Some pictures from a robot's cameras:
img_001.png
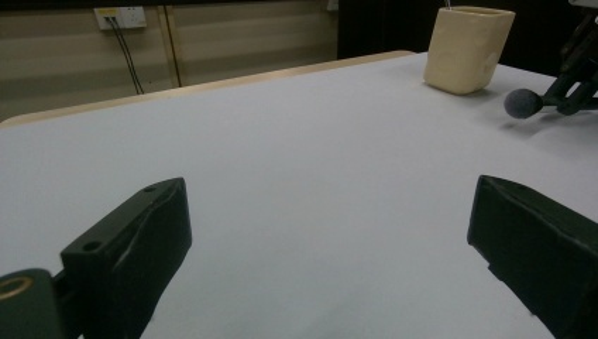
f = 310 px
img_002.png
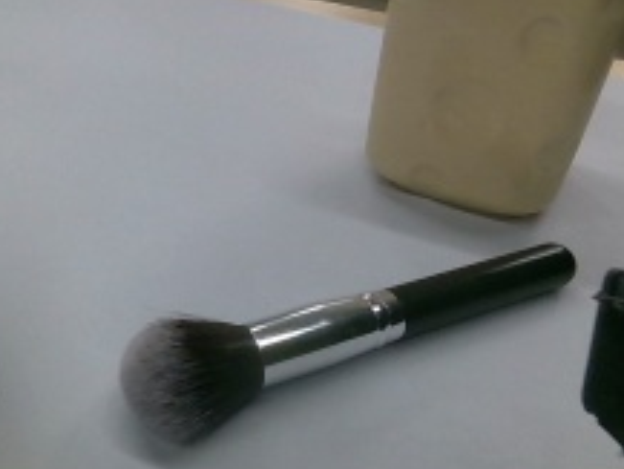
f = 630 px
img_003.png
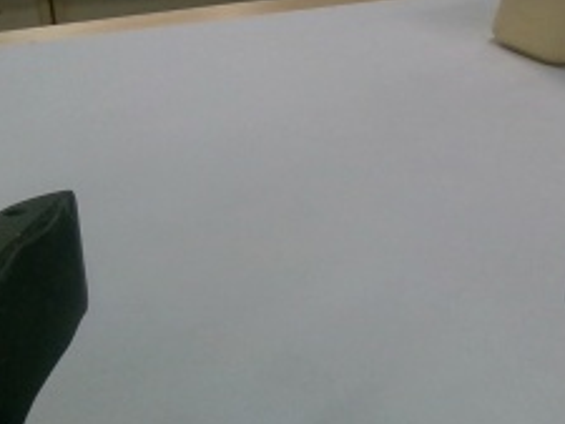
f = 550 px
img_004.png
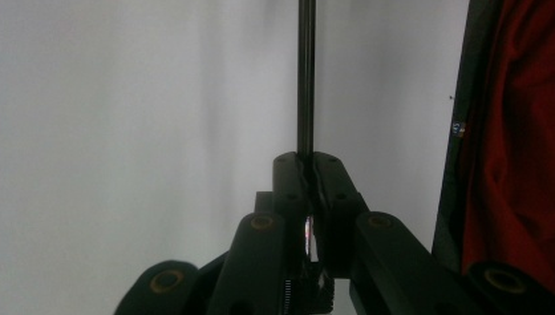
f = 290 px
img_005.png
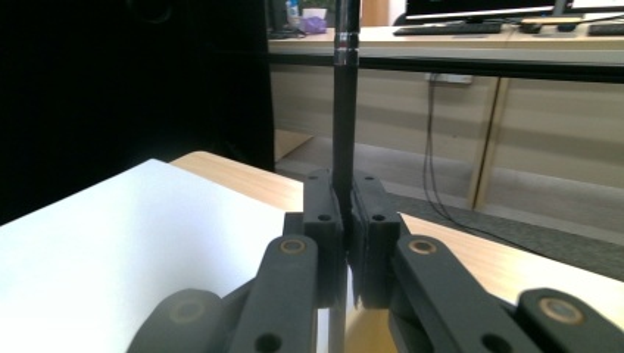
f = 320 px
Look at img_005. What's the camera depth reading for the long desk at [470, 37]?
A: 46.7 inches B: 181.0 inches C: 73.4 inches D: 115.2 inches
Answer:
A
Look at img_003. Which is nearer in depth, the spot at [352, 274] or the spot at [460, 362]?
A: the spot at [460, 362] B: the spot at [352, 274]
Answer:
A
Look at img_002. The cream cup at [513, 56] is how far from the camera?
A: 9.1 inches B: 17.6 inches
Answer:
A
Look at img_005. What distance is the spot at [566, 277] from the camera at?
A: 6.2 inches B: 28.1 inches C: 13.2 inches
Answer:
C
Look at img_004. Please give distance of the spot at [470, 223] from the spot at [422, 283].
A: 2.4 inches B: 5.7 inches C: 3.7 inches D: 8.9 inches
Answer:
D
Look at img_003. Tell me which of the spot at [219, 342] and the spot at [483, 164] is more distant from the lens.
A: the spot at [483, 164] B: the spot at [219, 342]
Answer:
A
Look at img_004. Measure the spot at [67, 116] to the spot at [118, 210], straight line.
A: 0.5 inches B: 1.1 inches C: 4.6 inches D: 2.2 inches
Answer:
D
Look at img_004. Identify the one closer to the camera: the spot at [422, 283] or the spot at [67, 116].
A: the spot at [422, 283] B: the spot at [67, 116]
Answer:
A
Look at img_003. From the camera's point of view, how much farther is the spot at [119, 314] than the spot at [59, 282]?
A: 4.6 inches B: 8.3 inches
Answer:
A
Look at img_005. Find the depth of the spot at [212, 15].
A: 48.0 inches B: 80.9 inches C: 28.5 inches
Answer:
A
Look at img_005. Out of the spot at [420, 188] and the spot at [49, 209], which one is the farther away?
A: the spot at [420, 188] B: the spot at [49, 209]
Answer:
A
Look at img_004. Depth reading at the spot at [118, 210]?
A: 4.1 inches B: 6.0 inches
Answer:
B
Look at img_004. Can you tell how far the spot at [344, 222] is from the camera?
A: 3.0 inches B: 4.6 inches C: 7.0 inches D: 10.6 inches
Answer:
A
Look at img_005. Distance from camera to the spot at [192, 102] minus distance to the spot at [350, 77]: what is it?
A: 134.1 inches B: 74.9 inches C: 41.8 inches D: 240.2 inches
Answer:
C
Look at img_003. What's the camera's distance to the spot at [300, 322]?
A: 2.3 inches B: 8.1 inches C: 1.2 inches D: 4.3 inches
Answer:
B
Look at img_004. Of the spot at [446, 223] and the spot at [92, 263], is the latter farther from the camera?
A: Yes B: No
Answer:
B
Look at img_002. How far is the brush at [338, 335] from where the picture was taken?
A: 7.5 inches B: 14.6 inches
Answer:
A
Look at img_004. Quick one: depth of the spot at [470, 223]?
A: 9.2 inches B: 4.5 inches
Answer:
A
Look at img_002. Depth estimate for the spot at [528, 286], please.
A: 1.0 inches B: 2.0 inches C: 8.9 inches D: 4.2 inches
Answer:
C
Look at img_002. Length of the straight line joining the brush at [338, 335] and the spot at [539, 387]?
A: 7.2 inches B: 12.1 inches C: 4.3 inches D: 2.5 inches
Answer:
D
